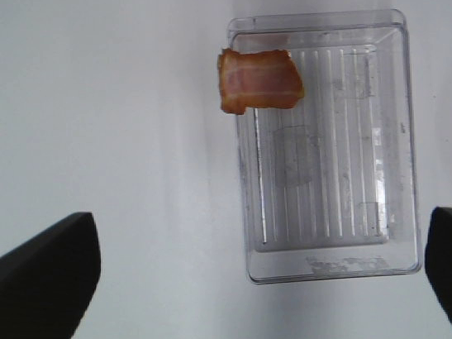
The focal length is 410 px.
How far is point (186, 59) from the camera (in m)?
0.34
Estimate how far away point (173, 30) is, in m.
0.34
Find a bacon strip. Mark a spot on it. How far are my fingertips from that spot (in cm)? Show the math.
Where the fingertips would meet: at (262, 238), depth ≈ 12.1 cm
Bacon strip: at (263, 79), depth ≈ 34.4 cm
Ahead = object depth - fingertip depth = 34.4 - 12.1 = 22.3 cm
Right of the fingertips ≈ 0.0 cm
Down from the fingertips ≈ -7.5 cm
Total distance = sqrt(ahead^2 + right^2 + down^2) = sqrt(22.3^2 + 0.0^2 + (-7.5)^2) = 23.5 cm
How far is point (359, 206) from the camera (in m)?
0.36
